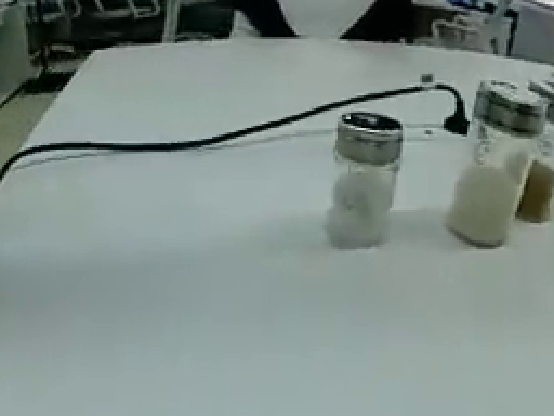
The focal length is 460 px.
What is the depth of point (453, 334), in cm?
26.6
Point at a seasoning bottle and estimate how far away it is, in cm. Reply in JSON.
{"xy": [364, 137], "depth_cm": 27.9}
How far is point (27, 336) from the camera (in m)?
0.242
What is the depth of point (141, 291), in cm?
28.1
